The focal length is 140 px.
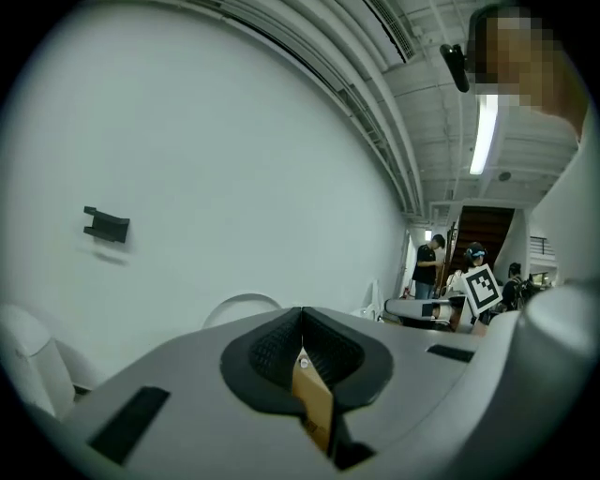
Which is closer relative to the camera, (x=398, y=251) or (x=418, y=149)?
(x=418, y=149)

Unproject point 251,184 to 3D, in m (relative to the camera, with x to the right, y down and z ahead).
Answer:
(-0.230, -0.273, 0.647)

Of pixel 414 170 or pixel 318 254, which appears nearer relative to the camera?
pixel 318 254

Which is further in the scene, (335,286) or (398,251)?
(398,251)

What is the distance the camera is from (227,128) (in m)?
0.528

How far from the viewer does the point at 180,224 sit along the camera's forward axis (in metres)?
0.466

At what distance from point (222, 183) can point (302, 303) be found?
86.6 cm

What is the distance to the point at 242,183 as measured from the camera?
616 millimetres

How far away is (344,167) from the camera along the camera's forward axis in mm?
1140

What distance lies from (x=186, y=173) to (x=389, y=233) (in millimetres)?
2579

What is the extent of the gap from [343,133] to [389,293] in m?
3.027

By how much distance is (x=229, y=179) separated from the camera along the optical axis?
1.887 feet

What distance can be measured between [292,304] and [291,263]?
0.276m

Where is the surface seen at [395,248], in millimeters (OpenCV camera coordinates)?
(1902, 177, 2491)

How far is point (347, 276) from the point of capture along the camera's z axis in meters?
1.296

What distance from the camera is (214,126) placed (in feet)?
1.596

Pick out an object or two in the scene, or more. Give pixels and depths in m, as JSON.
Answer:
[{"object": "lid", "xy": [242, 305], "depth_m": 0.435}]

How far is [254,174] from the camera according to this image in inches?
25.59
